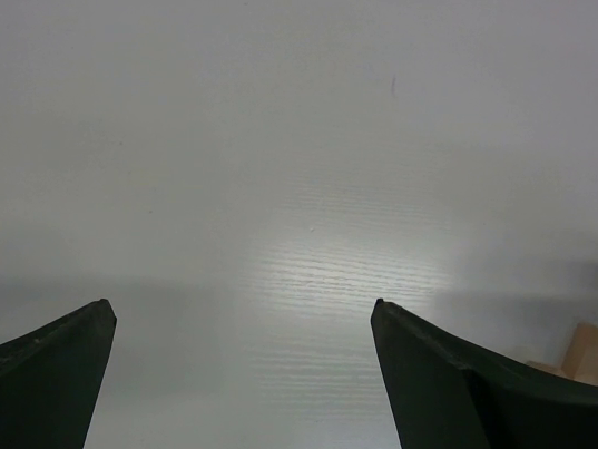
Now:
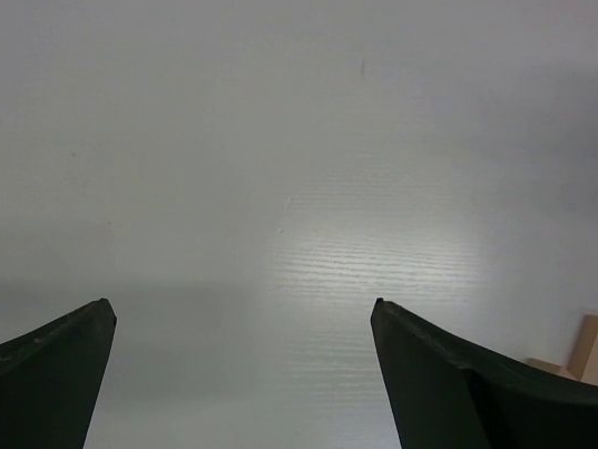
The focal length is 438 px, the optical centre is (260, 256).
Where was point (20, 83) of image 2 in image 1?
[72, 71]
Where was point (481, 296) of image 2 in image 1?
[488, 302]
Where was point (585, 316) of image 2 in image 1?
[577, 324]
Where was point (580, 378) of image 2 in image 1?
[572, 380]
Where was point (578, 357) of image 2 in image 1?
[570, 361]
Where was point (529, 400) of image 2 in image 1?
on the gripper
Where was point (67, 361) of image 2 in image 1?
on the gripper
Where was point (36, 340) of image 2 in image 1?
on the gripper
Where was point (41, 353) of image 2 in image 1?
on the gripper
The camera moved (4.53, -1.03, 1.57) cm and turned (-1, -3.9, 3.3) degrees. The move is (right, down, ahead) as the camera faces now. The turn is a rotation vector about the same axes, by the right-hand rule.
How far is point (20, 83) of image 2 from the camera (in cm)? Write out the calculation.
Same point in image 1: (72, 71)
Lens distortion: small
Without the rotation = (72, 71) rotated by (1, 3.9, -3.3) degrees = (95, 77)
Shift in x = 95 - 20 = 75 px
Pixels from centre = 95 - 260 = -165 px
Depth = (focal length × move right - pixels from centre × move ahead) / shift = (438 × 4.53 - (-165) × 1.57) / 75 = (1984.14 - (-259.05)) / 75 = 2243.19 / 75 = 29.9 cm
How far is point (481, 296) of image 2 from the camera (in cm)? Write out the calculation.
Same point in image 1: (488, 302)
Lens distortion: small
Without the rotation = (488, 302) rotated by (1, 3.9, -3.3) degrees = (529, 281)
Shift in x = 529 - 481 = 48 px
Pixels from centre = 529 - 260 = 269 px
Depth = (focal length × move right - pixels from centre × move ahead) / shift = (438 × 4.53 - 269 × 1.57) / 48 = (1984.14 - 422.33) / 48 = 1561.81 / 48 = 32.5 cm
